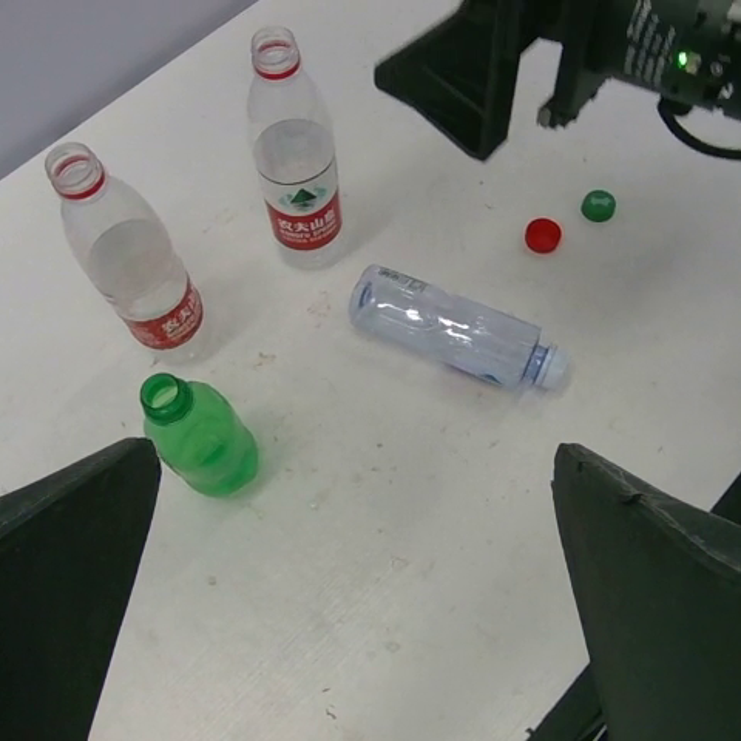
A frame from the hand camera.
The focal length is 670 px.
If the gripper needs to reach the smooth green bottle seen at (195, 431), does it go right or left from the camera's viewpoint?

left

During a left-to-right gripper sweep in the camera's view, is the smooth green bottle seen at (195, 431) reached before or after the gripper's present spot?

before

